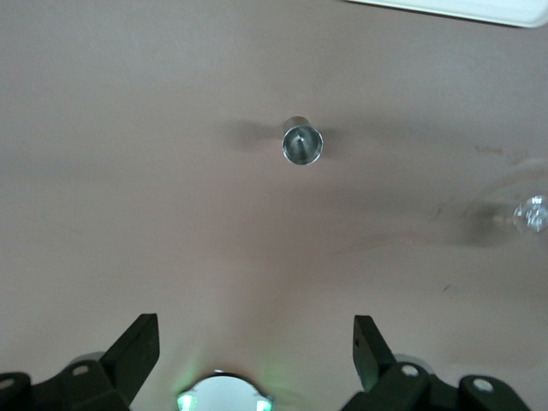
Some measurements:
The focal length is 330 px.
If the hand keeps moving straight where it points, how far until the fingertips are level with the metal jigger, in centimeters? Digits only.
24.5
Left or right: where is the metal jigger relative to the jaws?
right
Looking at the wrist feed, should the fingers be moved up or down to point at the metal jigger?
up
